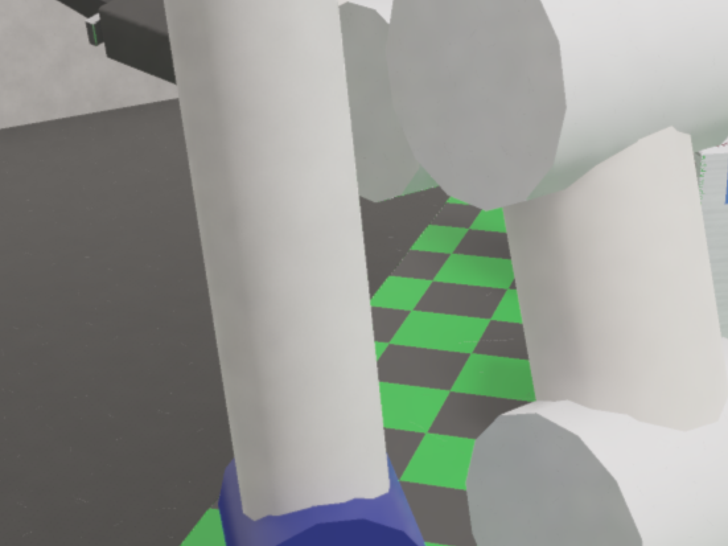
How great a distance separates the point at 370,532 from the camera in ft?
1.37

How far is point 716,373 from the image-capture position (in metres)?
0.49

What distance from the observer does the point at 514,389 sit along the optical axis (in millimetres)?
877

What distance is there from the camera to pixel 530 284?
49.5 cm

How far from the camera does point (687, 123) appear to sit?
0.48 meters

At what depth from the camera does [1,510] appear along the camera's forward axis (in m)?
1.90

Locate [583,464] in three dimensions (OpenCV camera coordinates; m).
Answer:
(0.071, 0.062, 0.472)

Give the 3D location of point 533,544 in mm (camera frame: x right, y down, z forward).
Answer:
(59, 94, 504)

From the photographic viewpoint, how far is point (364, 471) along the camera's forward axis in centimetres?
42.7

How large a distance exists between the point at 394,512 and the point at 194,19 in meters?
0.16

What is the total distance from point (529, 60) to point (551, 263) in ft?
0.24

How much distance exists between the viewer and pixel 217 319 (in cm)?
41.5

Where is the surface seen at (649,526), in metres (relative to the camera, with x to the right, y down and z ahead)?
(0.091, 0.081, 0.461)

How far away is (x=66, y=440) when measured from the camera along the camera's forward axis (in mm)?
2067

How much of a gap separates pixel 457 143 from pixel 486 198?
22mm
